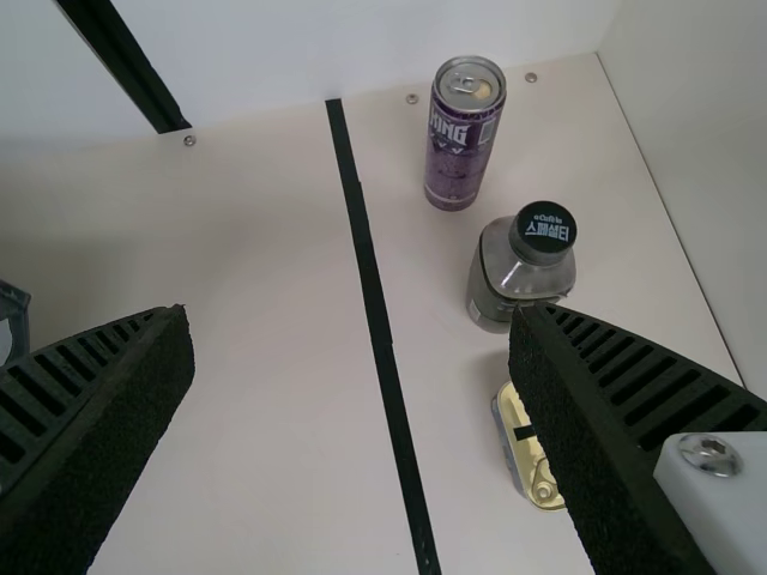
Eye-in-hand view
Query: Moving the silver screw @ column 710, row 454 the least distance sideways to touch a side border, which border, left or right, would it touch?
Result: right
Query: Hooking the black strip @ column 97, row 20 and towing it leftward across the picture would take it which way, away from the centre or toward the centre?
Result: away from the centre
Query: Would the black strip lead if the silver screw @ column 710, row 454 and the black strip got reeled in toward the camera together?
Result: no
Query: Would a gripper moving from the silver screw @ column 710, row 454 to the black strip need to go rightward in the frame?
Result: no
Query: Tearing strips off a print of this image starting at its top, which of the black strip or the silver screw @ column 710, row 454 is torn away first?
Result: the black strip
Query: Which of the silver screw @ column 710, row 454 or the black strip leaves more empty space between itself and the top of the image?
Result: the silver screw
